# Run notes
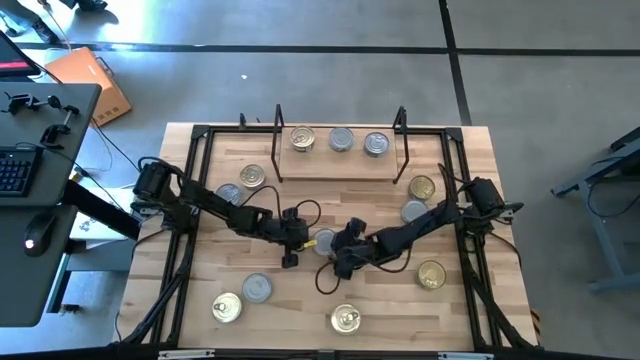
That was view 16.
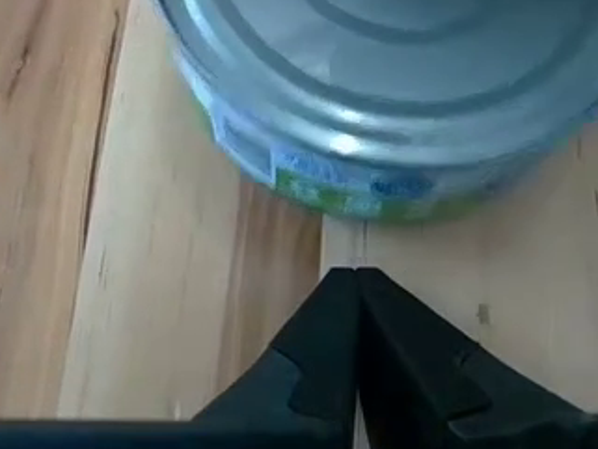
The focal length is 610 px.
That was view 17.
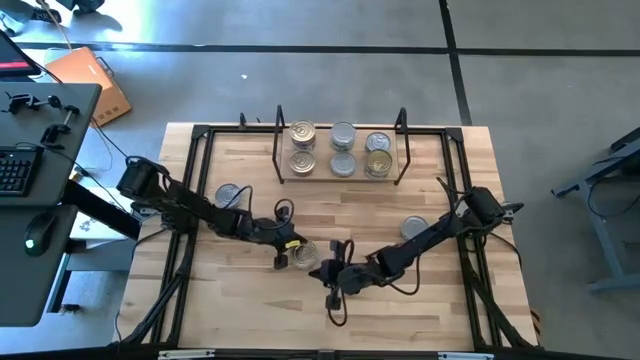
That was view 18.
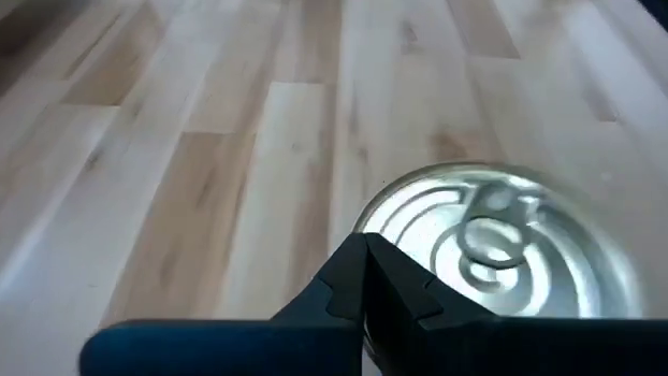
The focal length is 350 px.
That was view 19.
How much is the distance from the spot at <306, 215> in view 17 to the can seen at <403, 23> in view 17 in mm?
44 millimetres
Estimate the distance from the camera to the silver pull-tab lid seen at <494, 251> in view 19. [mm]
121 millimetres
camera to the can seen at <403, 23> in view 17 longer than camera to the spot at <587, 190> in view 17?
No
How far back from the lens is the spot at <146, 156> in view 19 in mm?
165 millimetres
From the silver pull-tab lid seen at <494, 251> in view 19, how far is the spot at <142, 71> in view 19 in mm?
203 millimetres
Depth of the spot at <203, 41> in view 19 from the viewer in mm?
216 millimetres
